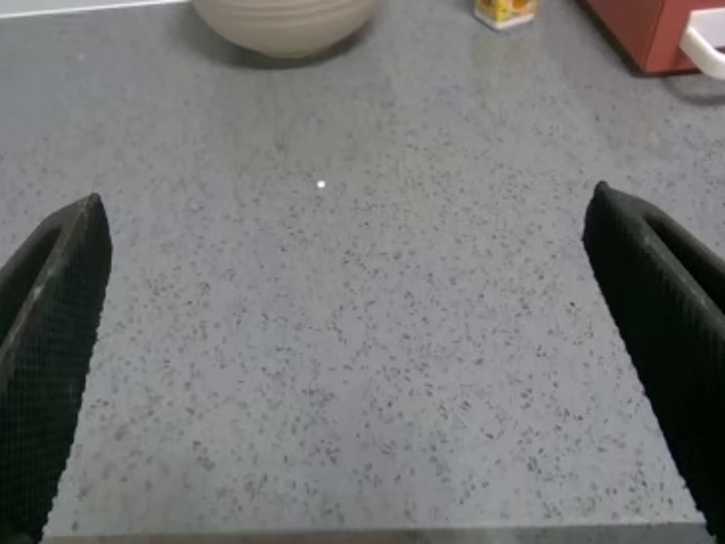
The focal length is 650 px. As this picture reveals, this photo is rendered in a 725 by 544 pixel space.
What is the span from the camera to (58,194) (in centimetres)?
44.4

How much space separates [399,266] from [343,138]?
135mm

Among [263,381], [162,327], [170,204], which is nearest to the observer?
[263,381]

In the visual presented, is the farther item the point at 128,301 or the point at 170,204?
the point at 170,204

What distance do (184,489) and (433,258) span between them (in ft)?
0.63

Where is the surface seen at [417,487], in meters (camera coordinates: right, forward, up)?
(0.024, 0.299, -0.097)

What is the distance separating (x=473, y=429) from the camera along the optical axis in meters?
0.32

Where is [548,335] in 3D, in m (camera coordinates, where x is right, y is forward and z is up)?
(0.098, 0.355, -0.033)

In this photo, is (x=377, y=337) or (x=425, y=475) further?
(x=377, y=337)

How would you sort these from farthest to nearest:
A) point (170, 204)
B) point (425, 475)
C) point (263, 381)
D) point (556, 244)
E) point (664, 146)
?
point (664, 146) → point (170, 204) → point (556, 244) → point (263, 381) → point (425, 475)

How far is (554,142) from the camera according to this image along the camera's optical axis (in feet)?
1.54

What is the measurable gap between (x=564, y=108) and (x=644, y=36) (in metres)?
0.08

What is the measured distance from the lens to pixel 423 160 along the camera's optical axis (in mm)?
459

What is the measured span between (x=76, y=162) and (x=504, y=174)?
12.40 inches

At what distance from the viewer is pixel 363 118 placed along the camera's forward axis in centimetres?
49.7

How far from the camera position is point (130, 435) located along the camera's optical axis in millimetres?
315

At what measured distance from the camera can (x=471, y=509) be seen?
292mm

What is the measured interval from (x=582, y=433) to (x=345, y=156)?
0.807 ft

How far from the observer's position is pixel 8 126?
1.659ft

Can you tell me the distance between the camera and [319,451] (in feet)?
1.02

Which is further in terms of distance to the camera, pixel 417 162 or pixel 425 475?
pixel 417 162

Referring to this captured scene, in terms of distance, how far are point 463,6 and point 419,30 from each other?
0.06 m

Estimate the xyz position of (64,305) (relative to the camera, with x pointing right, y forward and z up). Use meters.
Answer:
(-0.045, 0.093, -0.005)
